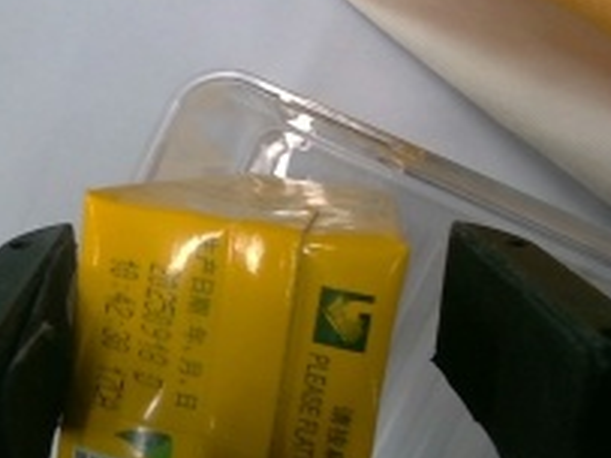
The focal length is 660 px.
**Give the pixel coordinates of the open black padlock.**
Not in view

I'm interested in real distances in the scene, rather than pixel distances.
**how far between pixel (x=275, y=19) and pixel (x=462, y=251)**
Roughly 4.4 inches

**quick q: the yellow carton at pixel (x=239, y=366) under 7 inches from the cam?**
Yes

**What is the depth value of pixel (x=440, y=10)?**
Roughly 6.9 inches

